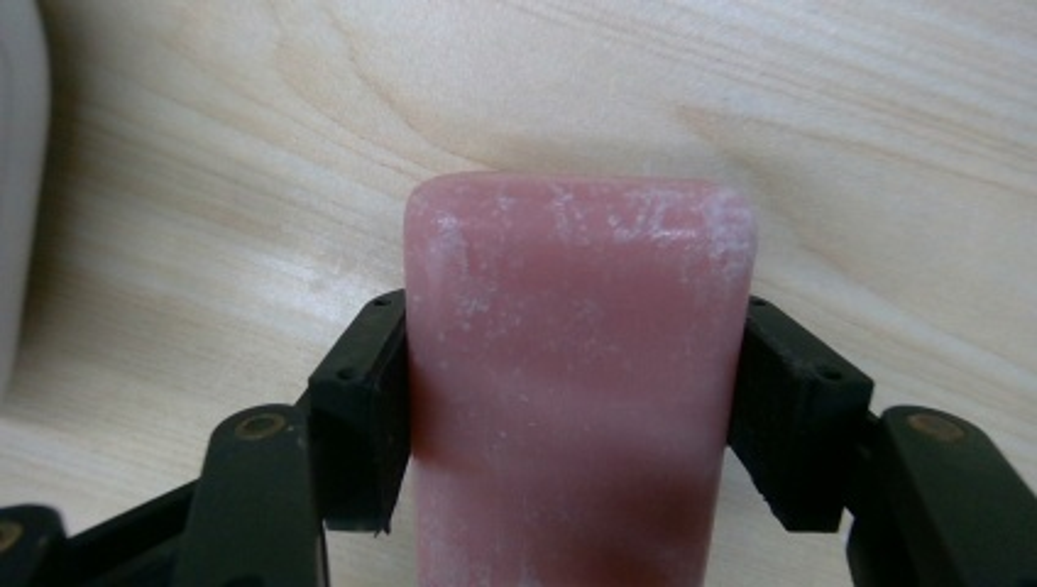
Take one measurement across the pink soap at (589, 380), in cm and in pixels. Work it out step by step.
Physical size ≈ 4.8 cm
Endpoints: (412, 380), (732, 380)
Size in the image = 732 - 412 = 320 px
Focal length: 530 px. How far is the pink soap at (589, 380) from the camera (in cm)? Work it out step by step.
Distance = focal length · physical size / size in the image = 530 · 4.8 / 320 = 8.0 cm
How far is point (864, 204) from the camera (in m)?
0.10
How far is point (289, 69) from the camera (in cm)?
10.4
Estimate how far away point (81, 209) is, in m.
0.11
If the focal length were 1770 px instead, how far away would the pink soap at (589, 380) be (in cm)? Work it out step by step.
Distance = focal length · physical size / size in the image = 1770 · 4.8 / 320 = 26.6 cm
